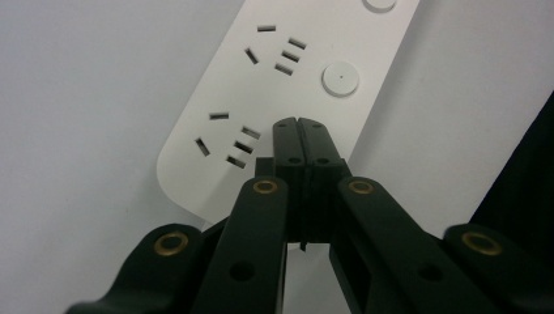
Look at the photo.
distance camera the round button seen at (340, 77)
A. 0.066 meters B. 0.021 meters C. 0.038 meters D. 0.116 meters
D
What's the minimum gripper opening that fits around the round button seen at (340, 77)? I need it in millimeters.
15 millimeters.
